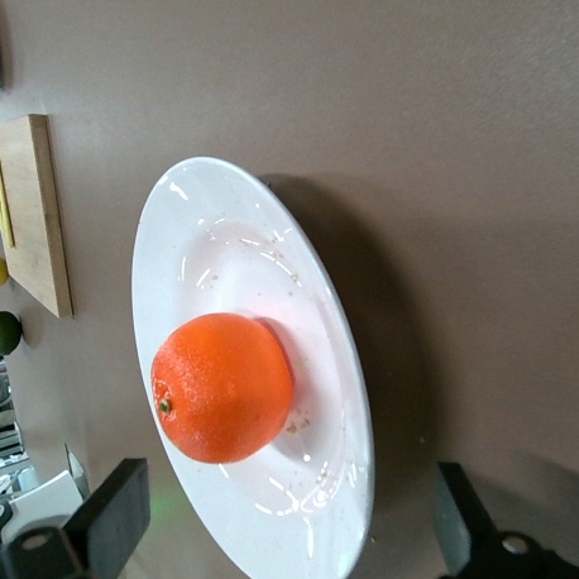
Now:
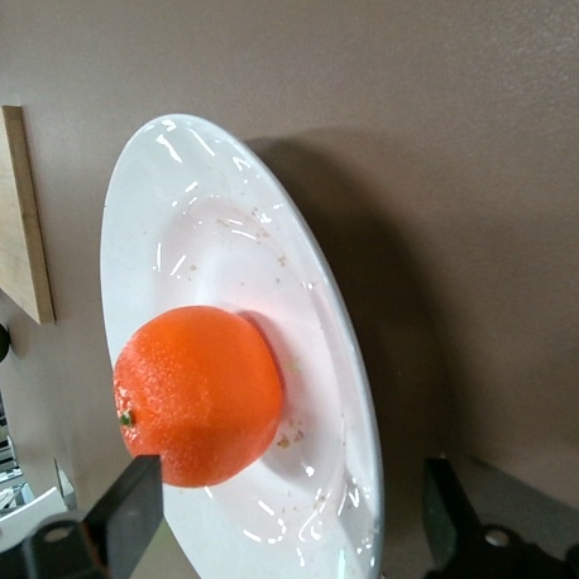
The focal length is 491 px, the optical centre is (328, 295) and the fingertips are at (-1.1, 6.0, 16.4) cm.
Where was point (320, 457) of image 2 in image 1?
[323, 441]
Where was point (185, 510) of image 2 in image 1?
[204, 487]
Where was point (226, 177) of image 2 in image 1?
[246, 206]
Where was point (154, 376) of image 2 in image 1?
[190, 371]
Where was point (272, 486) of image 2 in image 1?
[281, 465]
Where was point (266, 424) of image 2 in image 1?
[279, 412]
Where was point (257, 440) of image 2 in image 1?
[272, 426]
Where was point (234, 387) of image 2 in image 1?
[254, 381]
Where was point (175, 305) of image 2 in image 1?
[201, 311]
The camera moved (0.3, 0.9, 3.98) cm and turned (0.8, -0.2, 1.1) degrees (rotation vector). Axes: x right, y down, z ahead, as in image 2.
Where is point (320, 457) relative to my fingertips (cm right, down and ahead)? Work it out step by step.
In image 1: (323, 441)
Lens distortion: small
With the camera's turn undone = (323, 441) rotated by (-0.8, 0.2, -1.1) degrees = (328, 449)
Shift in x = 328 - 320 = 8 px, too small to triangulate
Depth ≈ 19.7 cm
Right of the camera = (x - centre x) * depth / focal length = (320 - 328) * 19.7 / 491 = -0.3 cm
Down from the camera = (y - centre y) * depth / focal length = (457 - 295) * 19.7 / 491 = 6.5 cm
From the fingertips = (right, down, depth) - fingertips = (-0.3, 6.5, 19.7) - (-1.1, 6.0, 16.4) = (0.8, 0.5, 3.3) cm
If I closed now, would that point be between the fingertips? no
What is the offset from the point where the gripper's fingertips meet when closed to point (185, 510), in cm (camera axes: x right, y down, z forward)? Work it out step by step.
In image 1: (204, 487)
Lens distortion: small
With the camera's turn undone = (204, 487) rotated by (-0.8, 0.2, -1.1) degrees = (209, 497)
Shift in x = 209 - 185 = 24 px
Pixels from centre = 209 - 328 = -119 px
Depth = (focal length * move right - pixels from centre * move ahead) / shift = (491 * 0.3 - (-119) * 3.98) / 24 = (147.3 - (-473.62)) / 24 = 620.92 / 24 = 25.9 cm
Right of the camera = (x - centre x) * depth / focal length = (185 - 328) * 25.9 / 491 = -7.5 cm
Down from the camera = (y - centre y) * depth / focal length = (510 - 295) * 25.9 / 491 = 11.3 cm
From the fingertips = (right, down, depth) - fingertips = (-7.5, 11.3, 25.9) - (-1.1, 6.0, 16.4) = (-6.4, 5.3, 9.5) cm
If I closed now, would that point be between the fingertips? no
